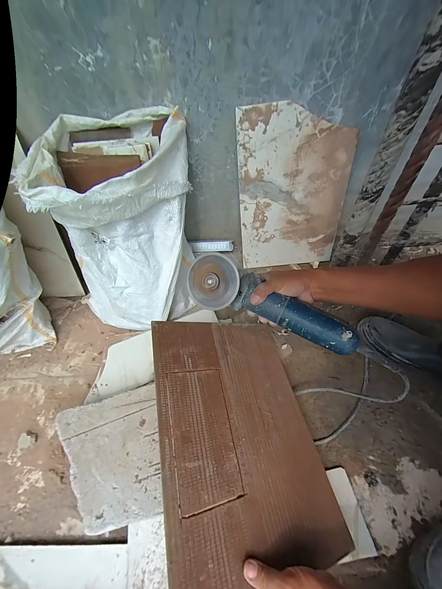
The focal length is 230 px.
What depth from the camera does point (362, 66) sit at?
17.67 inches

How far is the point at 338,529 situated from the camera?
374 mm

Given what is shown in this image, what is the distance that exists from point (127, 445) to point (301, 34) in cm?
77.9

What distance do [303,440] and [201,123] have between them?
0.677 metres

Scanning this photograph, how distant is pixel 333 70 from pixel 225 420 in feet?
2.202

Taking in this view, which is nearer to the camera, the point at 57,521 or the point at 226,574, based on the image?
the point at 226,574

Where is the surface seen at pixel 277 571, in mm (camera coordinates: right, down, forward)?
(70, 343, 290)

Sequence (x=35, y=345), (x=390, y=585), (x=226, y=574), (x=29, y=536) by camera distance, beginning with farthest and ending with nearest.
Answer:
(x=35, y=345), (x=29, y=536), (x=390, y=585), (x=226, y=574)

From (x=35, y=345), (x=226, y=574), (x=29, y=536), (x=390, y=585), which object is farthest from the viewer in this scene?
(x=35, y=345)

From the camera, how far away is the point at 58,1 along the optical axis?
367 millimetres

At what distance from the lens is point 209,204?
0.662m

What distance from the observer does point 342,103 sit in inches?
19.02

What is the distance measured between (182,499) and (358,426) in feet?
1.259

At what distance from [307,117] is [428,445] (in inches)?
27.93

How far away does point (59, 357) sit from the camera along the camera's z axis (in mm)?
603

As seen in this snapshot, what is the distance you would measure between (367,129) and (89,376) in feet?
2.826

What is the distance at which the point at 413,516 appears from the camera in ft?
1.356

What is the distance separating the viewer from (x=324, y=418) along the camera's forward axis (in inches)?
19.74

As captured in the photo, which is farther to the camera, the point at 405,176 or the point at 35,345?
the point at 35,345

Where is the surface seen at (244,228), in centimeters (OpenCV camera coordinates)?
(6.6, -18.2, 64.9)

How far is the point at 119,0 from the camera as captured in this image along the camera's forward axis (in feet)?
1.216

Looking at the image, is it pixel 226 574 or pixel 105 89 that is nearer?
pixel 226 574

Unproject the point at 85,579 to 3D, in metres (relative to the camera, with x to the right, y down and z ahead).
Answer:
(-0.218, 0.459, 0.378)
